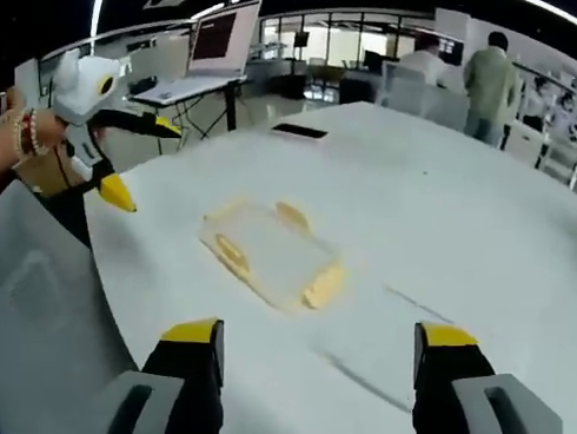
Depth reading at the table at (x=457, y=235)?
33cm
Estimate how far from the lens point (x=512, y=302) is.
22cm
Which is at less depth: point (x=371, y=225) or point (x=343, y=425)?
point (x=343, y=425)
Does point (x=250, y=363) sit beyond the 30cm mark from the camera?
no
Can you tell how far point (x=371, y=132) is from the camera?
71cm
Give me the depth of point (x=478, y=267).
27cm
What's the camera's distance to point (x=150, y=129)?
29cm
